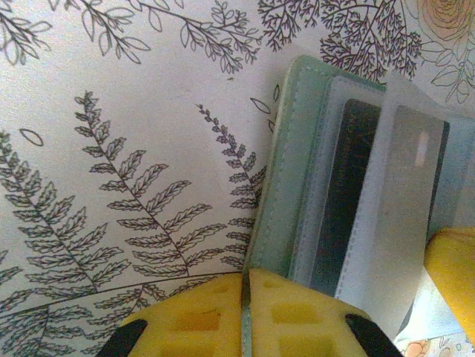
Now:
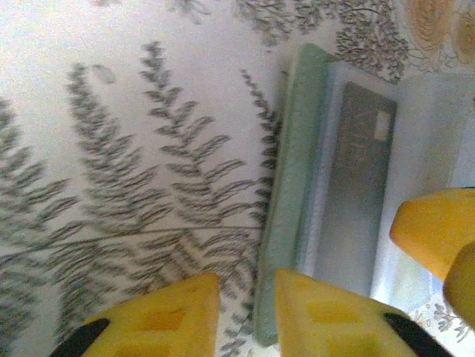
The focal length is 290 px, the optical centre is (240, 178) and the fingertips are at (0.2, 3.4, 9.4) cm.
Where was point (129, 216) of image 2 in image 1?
[81, 278]
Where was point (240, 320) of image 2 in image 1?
out of view
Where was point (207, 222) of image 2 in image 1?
[172, 273]
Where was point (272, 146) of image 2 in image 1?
[244, 183]
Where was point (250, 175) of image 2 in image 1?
[219, 219]
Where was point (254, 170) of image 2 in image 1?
[223, 213]
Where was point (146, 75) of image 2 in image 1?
[81, 130]
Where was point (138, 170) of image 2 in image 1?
[85, 231]
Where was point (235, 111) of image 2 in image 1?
[193, 152]
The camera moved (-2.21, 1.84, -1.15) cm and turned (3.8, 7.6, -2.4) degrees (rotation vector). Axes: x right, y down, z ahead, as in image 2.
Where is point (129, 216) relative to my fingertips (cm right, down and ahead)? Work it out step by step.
Match in image 1: (81, 278)
Lens distortion: small
Without the rotation = (81, 278) rotated by (-3.8, -7.6, 2.4) degrees = (16, 302)
Shift in x = 16 - 129 = -113 px
Pixels from centre = 16 - 240 = -224 px
Depth = (focal length * move right - pixels from centre * move ahead) / shift = (290 * (-2.21) - (-224) * (-1.15)) / (-113) = (-640.9 - 257.6) / (-113) = -898.5 / (-113) = 8.0 cm
Right of the camera = (x - centre x) * depth / focal length = (129 - 240) * 8.0 / 290 = -3.1 cm
Down from the camera = (y - centre y) * depth / focal length = (216 - 178) * 8.0 / 290 = 1.0 cm
Offset = (right, down, depth) - fingertips = (-3.1, 1.0, 8.0) - (0.2, 3.4, 9.4) = (-3.3, -2.4, -1.4) cm
Between the fingers? no
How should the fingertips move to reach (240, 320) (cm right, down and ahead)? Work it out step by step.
Match in image 1: out of view, so can't triangulate
Estimated depth: about 10.2 cm
Right of the camera = (x - centre x) * depth / focal length = (240 - 240) * 10.2 / 290 = 0.0 cm
Down from the camera = (y - centre y) * depth / focal length = (320 - 178) * 10.2 / 290 = 5.0 cm
Offset = (right, down, depth) - fingertips = (0.0, 5.0, 10.2) - (0.2, 3.4, 9.4) = (-0.2, 1.6, 0.8) cm
Between the fingers? maybe
